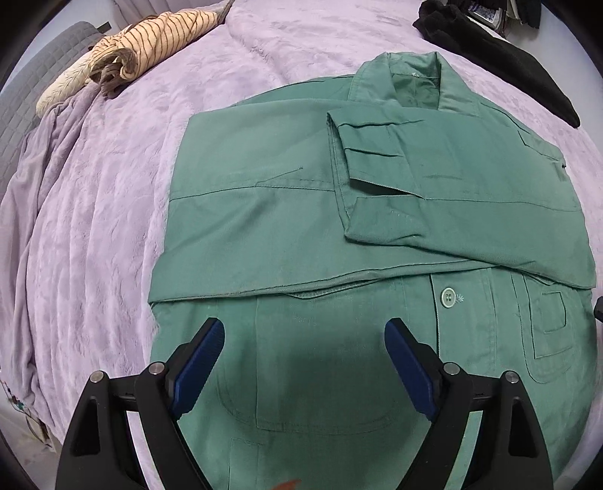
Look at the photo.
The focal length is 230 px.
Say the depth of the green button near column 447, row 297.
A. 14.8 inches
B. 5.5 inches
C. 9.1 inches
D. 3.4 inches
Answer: B.
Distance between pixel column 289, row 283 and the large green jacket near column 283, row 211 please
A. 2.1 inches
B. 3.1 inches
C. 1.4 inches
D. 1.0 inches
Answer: A.
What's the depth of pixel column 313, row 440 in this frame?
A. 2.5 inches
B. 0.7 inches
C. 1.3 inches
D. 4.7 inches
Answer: D.
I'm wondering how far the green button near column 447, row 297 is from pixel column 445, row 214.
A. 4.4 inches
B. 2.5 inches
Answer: B.
